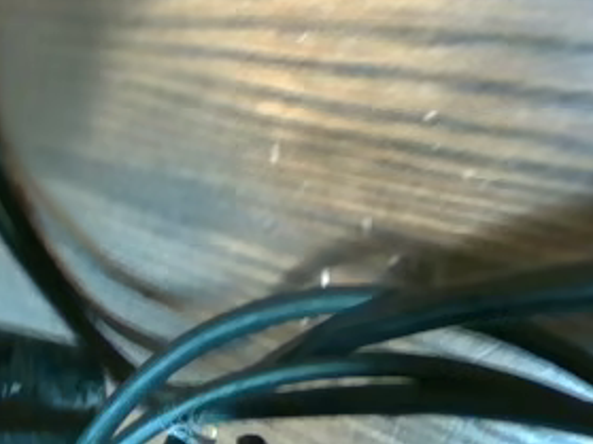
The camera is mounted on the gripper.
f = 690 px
sensor-to-spot at pixel [247, 387] distance: 0.116m.
the spot at pixel [345, 428] depth from viewpoint: 0.130m.
3D distance between the spot at pixel [381, 94] and the spot at pixel [128, 309]: 0.093m.
true distance the spot at pixel [526, 428] to the spot at pixel [309, 145]: 0.053m.
the spot at pixel [309, 145] camera range: 0.112m.
nearest pick (the spot at pixel [128, 309], the spot at pixel [313, 442]): The spot at pixel [313, 442].
